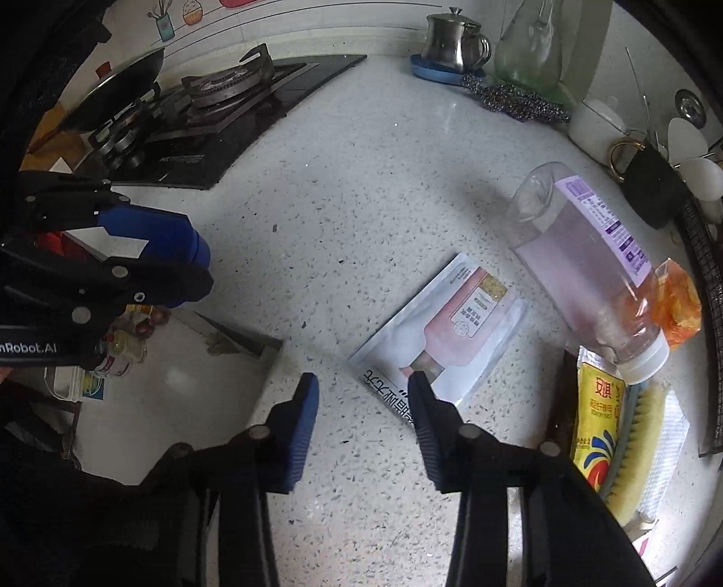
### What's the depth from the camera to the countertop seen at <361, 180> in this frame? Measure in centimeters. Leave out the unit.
17.5

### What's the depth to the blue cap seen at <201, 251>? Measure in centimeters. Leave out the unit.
11.0

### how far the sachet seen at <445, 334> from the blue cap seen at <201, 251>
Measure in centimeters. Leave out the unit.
12.4

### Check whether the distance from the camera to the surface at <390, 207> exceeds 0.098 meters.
Yes

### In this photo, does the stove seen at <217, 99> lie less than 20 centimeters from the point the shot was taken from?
No

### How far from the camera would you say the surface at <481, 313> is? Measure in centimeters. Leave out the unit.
13.3

